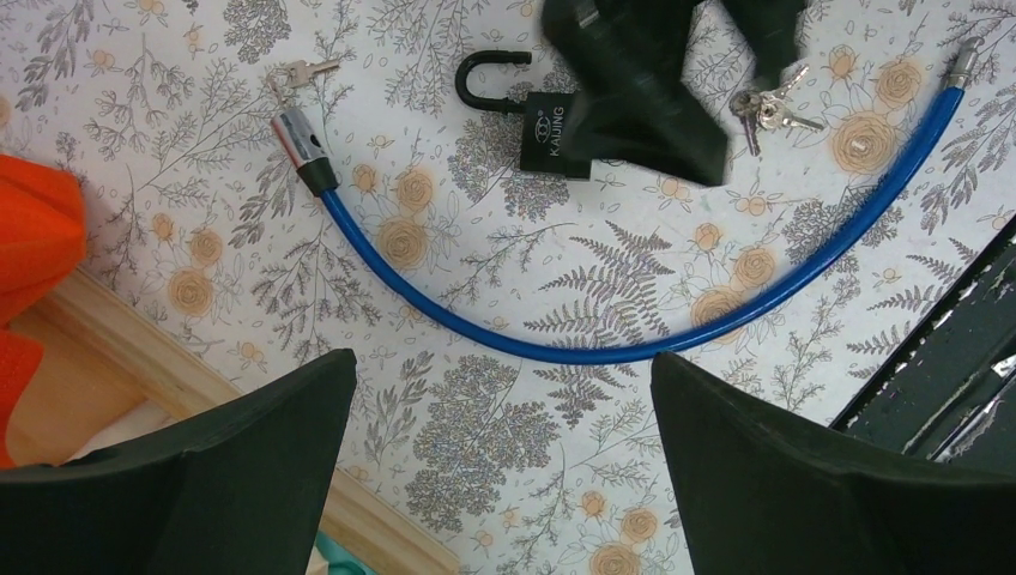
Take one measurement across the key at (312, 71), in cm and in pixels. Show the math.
Physical size ≈ 3.5 cm
Opposite edges: (288, 75), (335, 68)
Size in the image = √((335 − 288)² + (75 − 68)²) = 48 px
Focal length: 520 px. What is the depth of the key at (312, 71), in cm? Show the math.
Distance = focal length × physical size / size in the image = 520 × 3.5 / 48 = 37.9 cm
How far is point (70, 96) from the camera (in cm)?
39.9
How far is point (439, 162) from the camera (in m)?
0.374
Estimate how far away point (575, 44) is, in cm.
13.7
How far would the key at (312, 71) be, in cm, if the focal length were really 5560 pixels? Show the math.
Distance = focal length × physical size / size in the image = 5560 × 3.5 / 48 = 405.4 cm
